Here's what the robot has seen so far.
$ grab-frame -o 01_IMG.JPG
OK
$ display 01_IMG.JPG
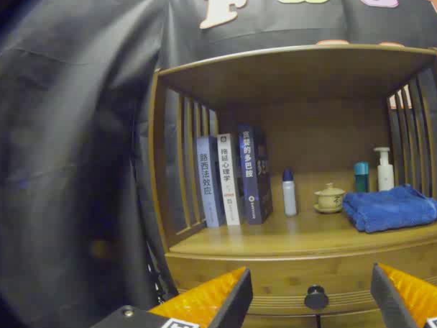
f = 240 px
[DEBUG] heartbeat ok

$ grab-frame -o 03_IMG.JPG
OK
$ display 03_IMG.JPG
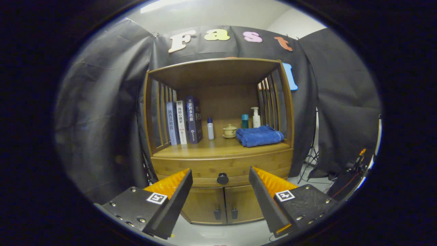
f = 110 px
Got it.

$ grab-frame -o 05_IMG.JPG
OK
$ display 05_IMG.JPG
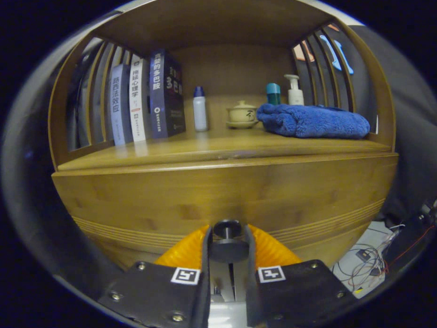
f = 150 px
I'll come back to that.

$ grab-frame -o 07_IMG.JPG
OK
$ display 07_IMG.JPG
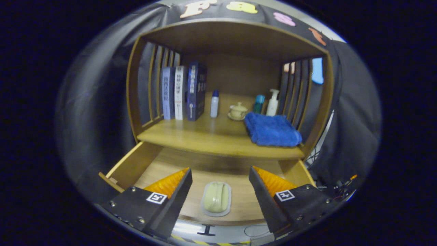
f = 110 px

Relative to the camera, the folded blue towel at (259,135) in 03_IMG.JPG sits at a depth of 410 mm.
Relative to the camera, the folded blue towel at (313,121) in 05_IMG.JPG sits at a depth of 166 mm.
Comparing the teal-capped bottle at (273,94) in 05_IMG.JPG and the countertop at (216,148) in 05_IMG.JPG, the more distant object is the teal-capped bottle.
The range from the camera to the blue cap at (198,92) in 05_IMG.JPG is 350 mm.
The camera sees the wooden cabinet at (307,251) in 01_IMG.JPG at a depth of 322 mm.
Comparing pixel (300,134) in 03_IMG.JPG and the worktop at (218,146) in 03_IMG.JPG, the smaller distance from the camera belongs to the worktop at (218,146) in 03_IMG.JPG.
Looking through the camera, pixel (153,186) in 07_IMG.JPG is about 83 mm away.
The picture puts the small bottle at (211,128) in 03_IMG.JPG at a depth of 606 mm.
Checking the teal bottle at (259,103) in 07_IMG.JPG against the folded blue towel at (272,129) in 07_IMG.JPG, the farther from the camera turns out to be the teal bottle.
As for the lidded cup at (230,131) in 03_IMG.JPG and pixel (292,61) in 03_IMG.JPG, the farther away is pixel (292,61) in 03_IMG.JPG.
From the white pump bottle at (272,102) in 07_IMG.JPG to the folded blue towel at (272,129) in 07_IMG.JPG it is 216 mm.
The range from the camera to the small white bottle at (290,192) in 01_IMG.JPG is 578 mm.
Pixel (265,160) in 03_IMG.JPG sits 343 mm from the camera.
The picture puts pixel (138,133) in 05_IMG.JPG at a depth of 317 mm.
